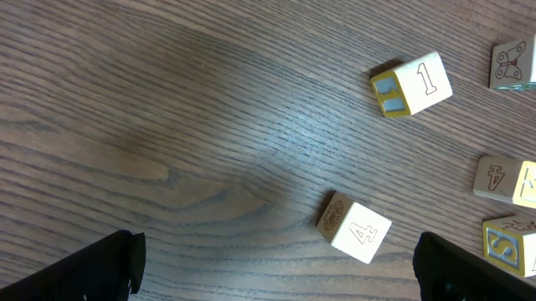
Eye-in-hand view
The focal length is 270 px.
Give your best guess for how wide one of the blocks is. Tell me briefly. Measured across, one of the blocks comes to 4.0 centimetres.
